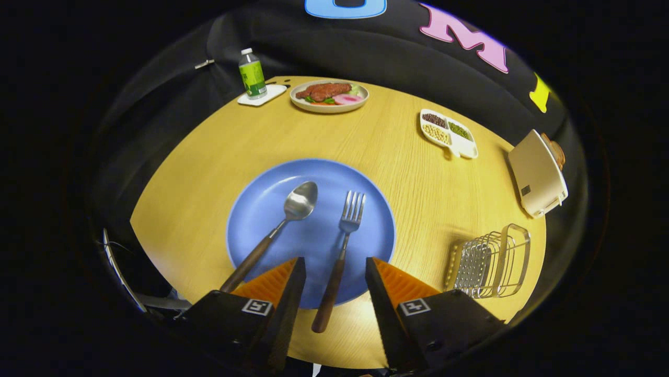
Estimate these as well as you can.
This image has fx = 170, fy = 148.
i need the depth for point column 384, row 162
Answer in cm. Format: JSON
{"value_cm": 27.4}

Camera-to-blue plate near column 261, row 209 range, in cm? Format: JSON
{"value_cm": 21.3}

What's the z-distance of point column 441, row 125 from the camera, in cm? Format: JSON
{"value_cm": 34.5}

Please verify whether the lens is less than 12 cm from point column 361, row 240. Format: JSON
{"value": false}

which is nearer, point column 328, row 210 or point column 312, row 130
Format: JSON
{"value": "point column 328, row 210"}

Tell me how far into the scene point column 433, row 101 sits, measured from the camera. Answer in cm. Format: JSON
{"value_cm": 46.7}

